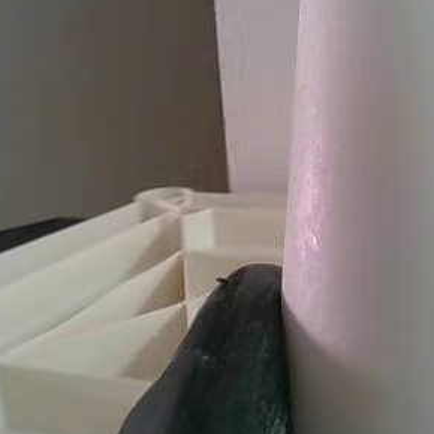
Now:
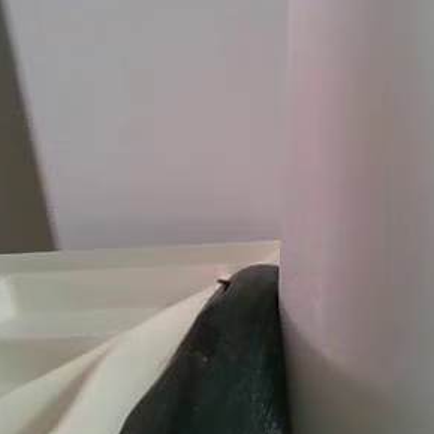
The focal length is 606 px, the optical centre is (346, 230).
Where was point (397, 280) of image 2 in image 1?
moved
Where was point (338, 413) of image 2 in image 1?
moved
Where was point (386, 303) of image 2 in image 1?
moved
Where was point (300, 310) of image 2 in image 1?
moved
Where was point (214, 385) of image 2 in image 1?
on the gripper
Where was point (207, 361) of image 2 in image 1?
on the gripper
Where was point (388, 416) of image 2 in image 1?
moved
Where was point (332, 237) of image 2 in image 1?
moved
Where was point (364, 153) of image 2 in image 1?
moved
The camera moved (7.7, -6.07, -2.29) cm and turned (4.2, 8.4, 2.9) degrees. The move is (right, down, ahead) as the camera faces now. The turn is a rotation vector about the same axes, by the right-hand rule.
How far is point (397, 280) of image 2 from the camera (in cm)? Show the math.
Match in image 1: it moved, so can't triangulate
Depth by eye ≈ 6.5 cm
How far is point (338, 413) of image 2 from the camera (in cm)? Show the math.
Match in image 1: it moved, so can't triangulate
Depth by eye ≈ 6.6 cm
